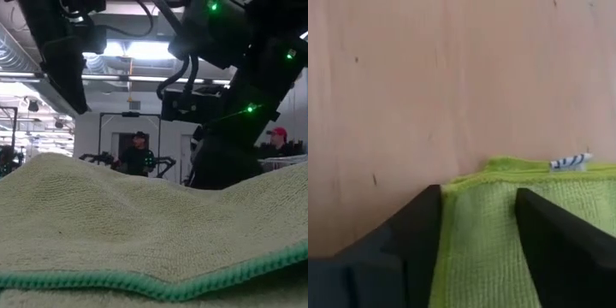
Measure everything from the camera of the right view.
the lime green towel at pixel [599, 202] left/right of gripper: right
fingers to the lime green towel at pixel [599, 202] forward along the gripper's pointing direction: 10 millimetres
